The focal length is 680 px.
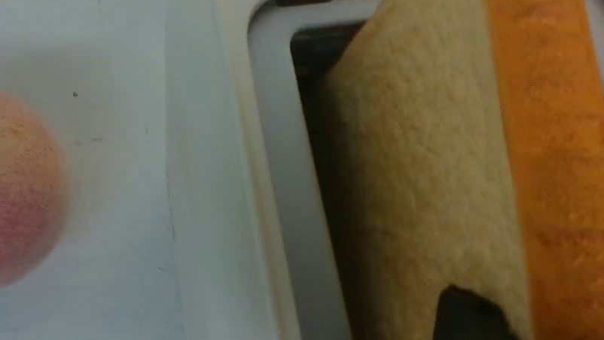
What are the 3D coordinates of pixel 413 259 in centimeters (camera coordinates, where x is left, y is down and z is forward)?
(-2.2, 1.8, 13.8)

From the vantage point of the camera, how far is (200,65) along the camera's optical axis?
0.159 m

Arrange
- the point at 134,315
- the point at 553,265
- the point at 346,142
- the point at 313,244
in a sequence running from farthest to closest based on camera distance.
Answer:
the point at 134,315 > the point at 346,142 > the point at 313,244 > the point at 553,265

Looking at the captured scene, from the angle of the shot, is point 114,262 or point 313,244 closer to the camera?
point 313,244

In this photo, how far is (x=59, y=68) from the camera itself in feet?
1.052

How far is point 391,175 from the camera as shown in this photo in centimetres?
14.6

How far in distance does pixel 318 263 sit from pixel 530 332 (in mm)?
56

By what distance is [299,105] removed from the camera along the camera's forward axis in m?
0.155

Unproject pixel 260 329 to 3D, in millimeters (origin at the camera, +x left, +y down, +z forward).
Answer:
(9, 33, 140)

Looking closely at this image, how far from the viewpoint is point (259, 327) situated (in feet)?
0.460

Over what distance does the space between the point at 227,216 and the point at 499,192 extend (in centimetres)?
6.5

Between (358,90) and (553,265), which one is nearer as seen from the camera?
(553,265)

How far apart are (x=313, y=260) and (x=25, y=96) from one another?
221mm

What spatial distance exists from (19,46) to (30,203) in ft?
0.359

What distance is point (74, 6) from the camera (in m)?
0.332

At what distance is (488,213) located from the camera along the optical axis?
0.109 metres

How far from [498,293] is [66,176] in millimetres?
214

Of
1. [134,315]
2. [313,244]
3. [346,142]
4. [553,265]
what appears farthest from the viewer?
[134,315]

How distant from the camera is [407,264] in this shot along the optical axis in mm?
141

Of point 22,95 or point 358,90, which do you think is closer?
point 358,90

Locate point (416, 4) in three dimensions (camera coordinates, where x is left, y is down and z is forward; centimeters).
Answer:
(-2.1, -3.1, 12.9)

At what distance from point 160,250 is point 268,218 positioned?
0.171m

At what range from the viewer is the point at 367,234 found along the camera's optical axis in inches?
6.26
